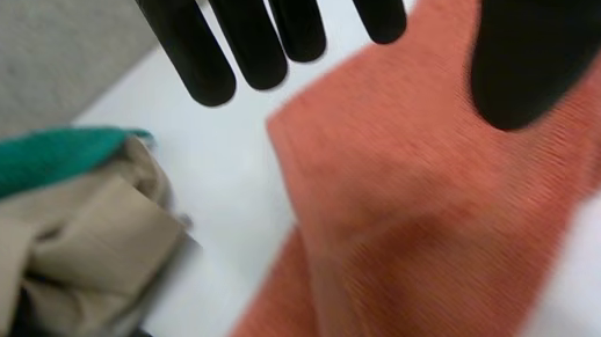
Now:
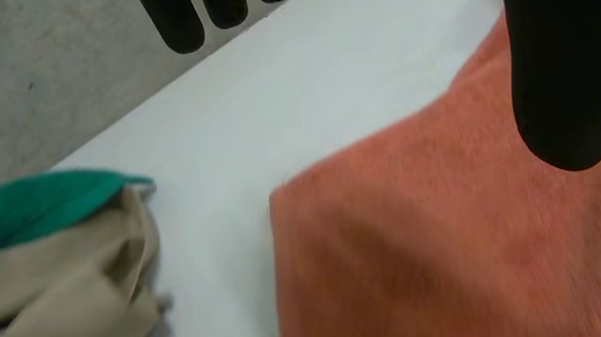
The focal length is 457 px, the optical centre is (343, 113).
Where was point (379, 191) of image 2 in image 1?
[363, 96]
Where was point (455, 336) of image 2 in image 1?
[441, 179]
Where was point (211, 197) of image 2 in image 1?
[210, 136]
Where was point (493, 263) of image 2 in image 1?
[466, 125]
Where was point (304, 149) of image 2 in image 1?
[290, 82]
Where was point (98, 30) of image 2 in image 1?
[69, 10]
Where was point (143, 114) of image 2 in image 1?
[126, 86]
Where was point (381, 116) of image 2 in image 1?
[355, 42]
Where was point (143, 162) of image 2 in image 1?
[137, 124]
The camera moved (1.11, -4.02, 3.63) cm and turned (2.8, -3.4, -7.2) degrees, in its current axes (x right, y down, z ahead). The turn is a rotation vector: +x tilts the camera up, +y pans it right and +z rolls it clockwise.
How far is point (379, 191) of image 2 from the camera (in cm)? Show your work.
Match in image 1: (363, 96)
Lens distortion: small
With the camera's turn undone = (363, 96) rotated by (-2.8, 3.4, 7.2) degrees = (391, 123)
Parallax in y = 123 - 191 = -68 px
Pixels from centre = 123 - 113 = 10 px
Depth = (focal length * move down - pixels from centre * move ahead) / parallax = (457 * (-4.02) - 10 * 3.63) / (-68) = (-1837.14 - 36.3) / (-68) = -1873.44 / (-68) = 27.6 cm
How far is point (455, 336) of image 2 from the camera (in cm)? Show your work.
Match in image 1: (441, 179)
Lens distortion: small
With the camera's turn undone = (441, 179) rotated by (-2.8, 3.4, 7.2) degrees = (460, 217)
Parallax in y = 217 - 336 = -119 px
Pixels from centre = 217 - 113 = 104 px
Depth = (focal length * move down - pixels from centre * move ahead) / parallax = (457 * (-4.02) - 104 * 3.63) / (-119) = (-1837.14 - 377.52) / (-119) = -2214.66 / (-119) = 18.6 cm
